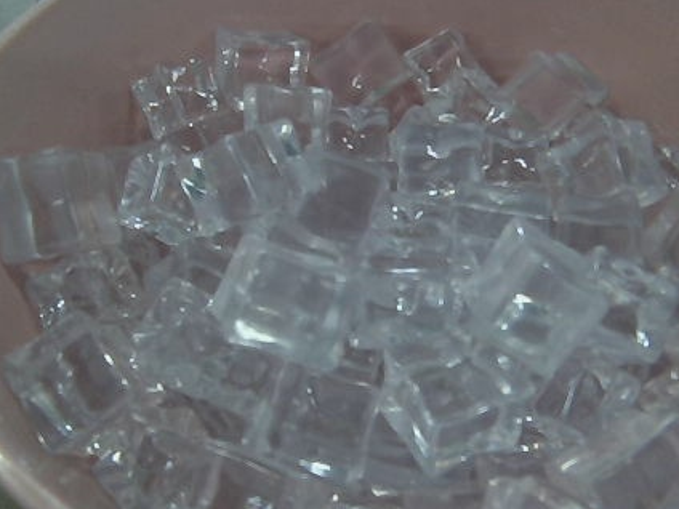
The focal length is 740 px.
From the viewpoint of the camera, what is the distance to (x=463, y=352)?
0.164m

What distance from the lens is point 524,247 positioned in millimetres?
167

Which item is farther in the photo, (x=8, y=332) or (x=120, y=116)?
(x=120, y=116)

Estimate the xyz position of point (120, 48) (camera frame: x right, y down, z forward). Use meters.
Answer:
(-0.060, -0.057, 0.206)

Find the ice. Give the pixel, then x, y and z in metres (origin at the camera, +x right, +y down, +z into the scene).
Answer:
[378,333], at (0.009, 0.018, 0.169)

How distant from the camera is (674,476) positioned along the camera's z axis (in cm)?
13.8

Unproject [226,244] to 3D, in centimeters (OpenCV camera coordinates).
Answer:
(-2.8, -0.3, 18.7)

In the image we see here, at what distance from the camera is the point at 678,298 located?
17.4cm

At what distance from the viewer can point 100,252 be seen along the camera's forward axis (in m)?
0.180

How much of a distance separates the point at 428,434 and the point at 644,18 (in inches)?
5.41

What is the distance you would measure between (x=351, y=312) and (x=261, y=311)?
20 mm

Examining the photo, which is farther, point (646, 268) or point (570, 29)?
point (570, 29)

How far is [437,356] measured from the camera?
0.164m

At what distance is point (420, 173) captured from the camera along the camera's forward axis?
20.2 centimetres

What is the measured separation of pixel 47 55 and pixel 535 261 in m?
0.129

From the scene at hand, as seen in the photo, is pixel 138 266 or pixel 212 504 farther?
pixel 138 266

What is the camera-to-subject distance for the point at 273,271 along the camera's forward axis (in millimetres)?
170

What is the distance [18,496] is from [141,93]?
13.1cm
